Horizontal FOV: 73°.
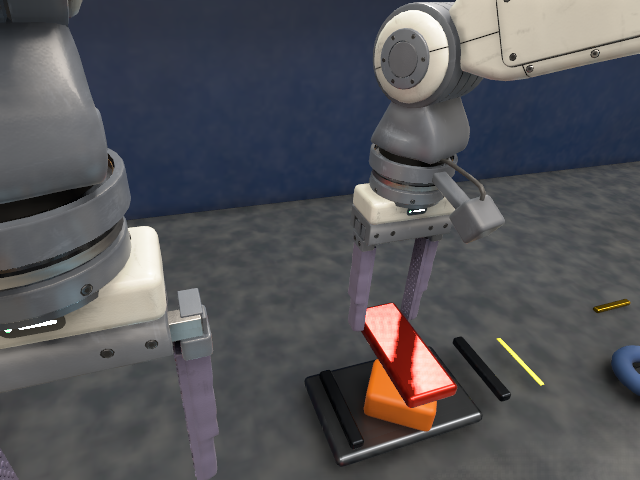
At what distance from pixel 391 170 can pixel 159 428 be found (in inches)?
18.87

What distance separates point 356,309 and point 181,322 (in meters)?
0.26

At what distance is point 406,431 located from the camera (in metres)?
0.56

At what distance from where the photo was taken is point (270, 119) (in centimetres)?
101.4

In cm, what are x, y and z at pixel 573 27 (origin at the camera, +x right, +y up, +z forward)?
(13.2, 11.0, 22.4)

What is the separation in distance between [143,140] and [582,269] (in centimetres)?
100.7

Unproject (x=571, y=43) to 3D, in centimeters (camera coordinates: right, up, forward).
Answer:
(13.2, 10.3, 22.7)

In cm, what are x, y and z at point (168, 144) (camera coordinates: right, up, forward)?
(-33.8, 21.3, 96.3)

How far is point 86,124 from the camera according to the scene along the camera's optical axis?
0.11 metres

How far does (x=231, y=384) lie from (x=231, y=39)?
2.233ft

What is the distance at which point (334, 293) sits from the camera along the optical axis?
0.84 m

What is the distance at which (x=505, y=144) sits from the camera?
1307 millimetres

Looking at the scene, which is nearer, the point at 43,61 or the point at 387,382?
the point at 43,61

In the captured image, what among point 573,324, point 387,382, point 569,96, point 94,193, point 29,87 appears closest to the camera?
point 29,87

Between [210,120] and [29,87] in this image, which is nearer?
[29,87]

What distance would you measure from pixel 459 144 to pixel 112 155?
255 millimetres

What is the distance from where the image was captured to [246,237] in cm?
99.0

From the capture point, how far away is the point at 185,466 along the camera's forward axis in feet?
1.77

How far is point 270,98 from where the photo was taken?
988mm

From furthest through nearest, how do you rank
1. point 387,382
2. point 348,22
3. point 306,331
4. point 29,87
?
point 348,22 → point 306,331 → point 387,382 → point 29,87

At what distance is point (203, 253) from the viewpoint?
3.042ft

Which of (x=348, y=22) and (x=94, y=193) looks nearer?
(x=94, y=193)

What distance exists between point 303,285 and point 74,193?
738 mm
